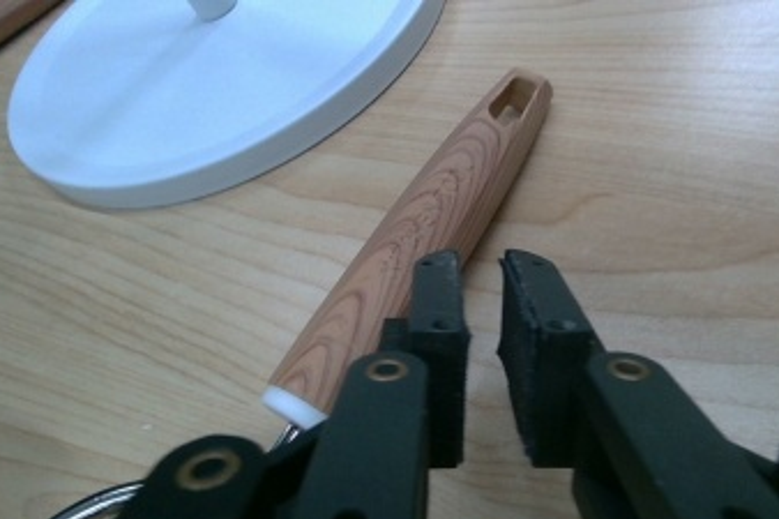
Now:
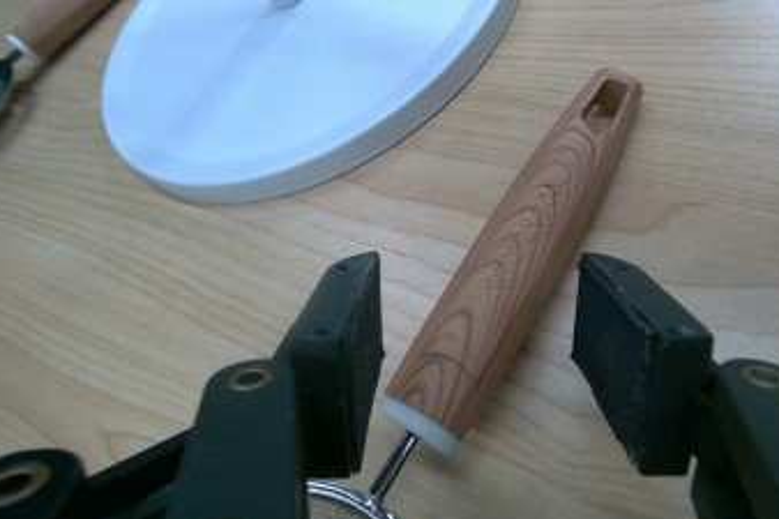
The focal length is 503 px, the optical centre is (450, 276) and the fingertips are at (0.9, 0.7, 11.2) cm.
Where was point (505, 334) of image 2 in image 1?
[400, 315]
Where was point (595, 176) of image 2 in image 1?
[500, 165]
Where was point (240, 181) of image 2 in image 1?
[145, 182]
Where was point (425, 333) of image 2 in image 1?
[314, 319]
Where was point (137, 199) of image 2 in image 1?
[37, 207]
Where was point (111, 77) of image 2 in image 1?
[20, 88]
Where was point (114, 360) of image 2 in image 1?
out of view
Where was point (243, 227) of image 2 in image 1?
[148, 231]
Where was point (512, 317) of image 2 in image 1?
[408, 297]
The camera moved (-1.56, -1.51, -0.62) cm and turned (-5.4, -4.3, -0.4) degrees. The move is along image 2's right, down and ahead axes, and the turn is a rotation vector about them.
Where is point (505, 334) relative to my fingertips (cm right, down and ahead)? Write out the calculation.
In image 1: (400, 315)
Lens distortion: small
Without the rotation = (400, 315) rotated by (5.4, 4.3, 0.4) degrees = (438, 267)
Shift in x = 438 - 505 = -67 px
Pixels from centre = 438 - 450 = -12 px
Depth = (focal length · move right - pixels from centre · move ahead) / shift = (503 · (-1.56) - (-12) · (-0.62)) / (-67) = (-784.68 - 7.44) / (-67) = -792.12 / (-67) = 11.8 cm
Right of the camera = (x - centre x) · depth / focal length = (505 - 450) · 11.8 / 503 = 1.3 cm
Down from the camera = (y - centre y) · depth / focal length = (334 - 276) · 11.8 / 503 = 1.4 cm
Offset = (right, down, depth) - fingertips = (1.3, 1.4, 11.8) - (0.9, 0.7, 11.2) = (0.4, 0.7, 0.6) cm
If I closed now, would that point be between the fingertips? yes
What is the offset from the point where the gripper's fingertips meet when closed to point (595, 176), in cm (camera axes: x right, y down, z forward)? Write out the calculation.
In image 1: (500, 165)
Lens distortion: small
Without the rotation = (500, 165) rotated by (5.4, 4.3, 0.4) degrees = (541, 113)
Shift in y = 113 - 176 = -63 px
Pixels from centre = 113 - 276 = -163 px
Depth = (focal length · move down - pixels from centre · move ahead) / shift = (503 · (-1.51) - (-163) · (-0.62)) / (-63) = (-759.53 - 101.06) / (-63) = -860.59 / (-63) = 13.7 cm
Right of the camera = (x - centre x) · depth / focal length = (595 - 450) · 13.7 / 503 = 3.9 cm
Down from the camera = (y - centre y) · depth / focal length = (176 - 276) · 13.7 / 503 = -2.7 cm
Offset = (right, down, depth) - fingertips = (3.9, -2.7, 13.7) - (0.9, 0.7, 11.2) = (3.0, -3.4, 2.5) cm
If I closed now, would that point be between the fingertips? no
